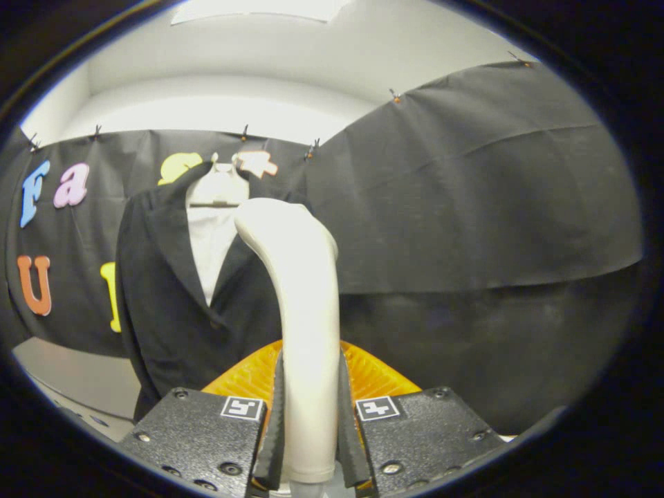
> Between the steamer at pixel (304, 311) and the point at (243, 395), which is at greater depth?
the steamer at pixel (304, 311)
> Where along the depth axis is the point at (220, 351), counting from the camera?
approximately 285 mm
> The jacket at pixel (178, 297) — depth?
approximately 277 mm
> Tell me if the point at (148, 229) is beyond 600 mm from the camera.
nope
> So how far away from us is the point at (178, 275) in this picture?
approximately 283 mm
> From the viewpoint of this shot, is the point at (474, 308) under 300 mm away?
nope
